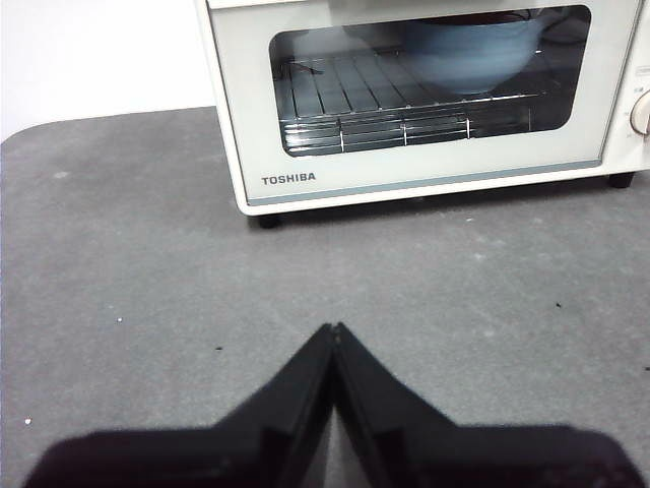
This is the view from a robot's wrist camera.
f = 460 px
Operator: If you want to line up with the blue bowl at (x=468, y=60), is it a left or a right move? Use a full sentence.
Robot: In the photo, the blue bowl at (x=468, y=60) is found to the right of the gripper.
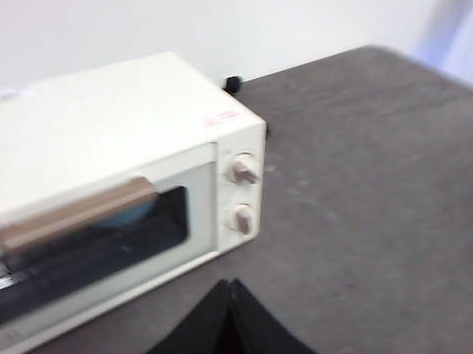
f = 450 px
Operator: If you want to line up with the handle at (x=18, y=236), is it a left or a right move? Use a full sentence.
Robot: In the photo, the handle at (x=18, y=236) is found to the left of the gripper.
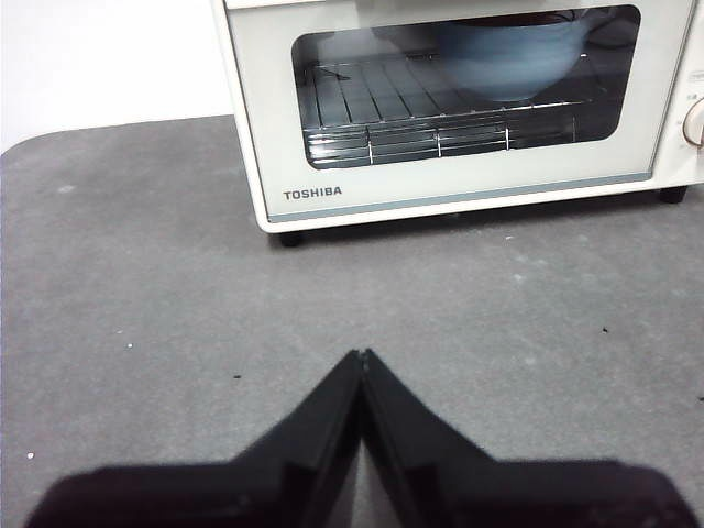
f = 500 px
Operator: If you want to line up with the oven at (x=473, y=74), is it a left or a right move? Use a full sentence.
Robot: In the photo, the oven at (x=473, y=74) is found to the right of the gripper.
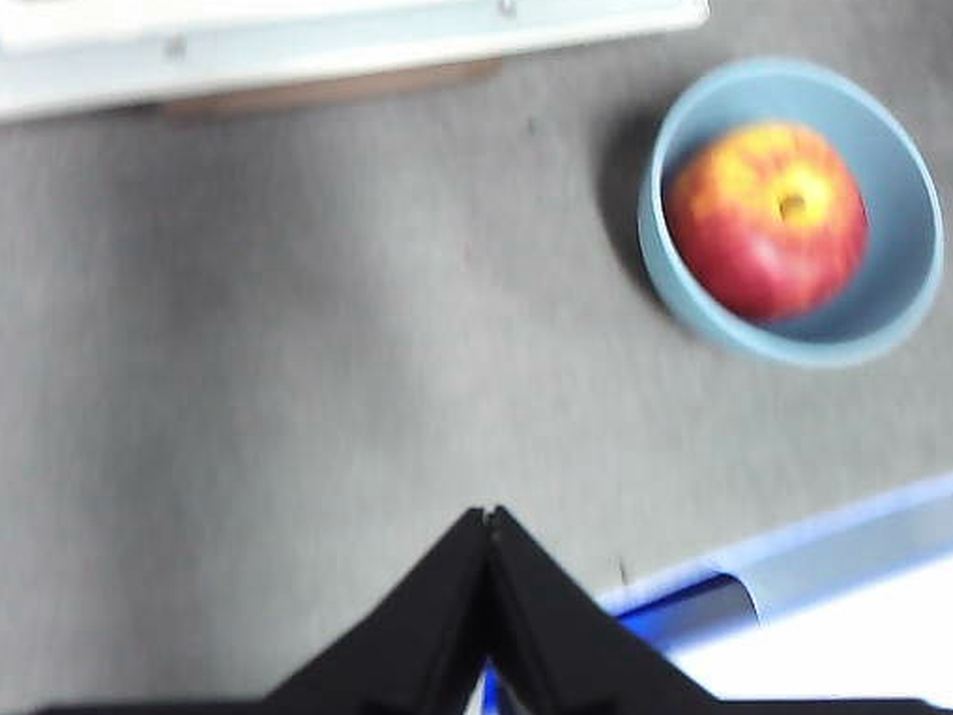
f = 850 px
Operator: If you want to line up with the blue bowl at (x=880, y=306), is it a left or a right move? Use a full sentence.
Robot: In the photo, the blue bowl at (x=880, y=306) is found to the right of the gripper.
